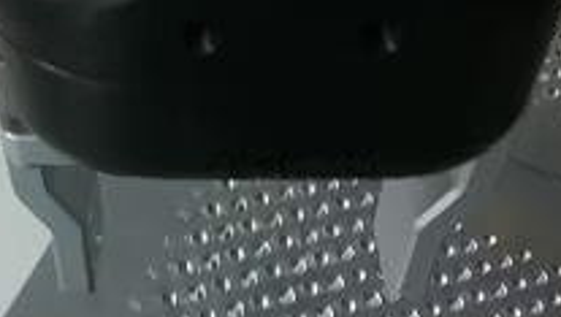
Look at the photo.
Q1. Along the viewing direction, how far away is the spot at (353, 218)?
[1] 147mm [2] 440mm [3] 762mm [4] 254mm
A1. 2

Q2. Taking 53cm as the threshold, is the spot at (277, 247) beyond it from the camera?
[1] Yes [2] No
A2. 2

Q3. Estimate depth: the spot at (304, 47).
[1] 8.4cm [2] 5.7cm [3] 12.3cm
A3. 1

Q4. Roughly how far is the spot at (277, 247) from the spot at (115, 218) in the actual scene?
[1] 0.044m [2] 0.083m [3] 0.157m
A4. 2

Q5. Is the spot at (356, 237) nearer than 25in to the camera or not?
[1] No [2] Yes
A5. 2

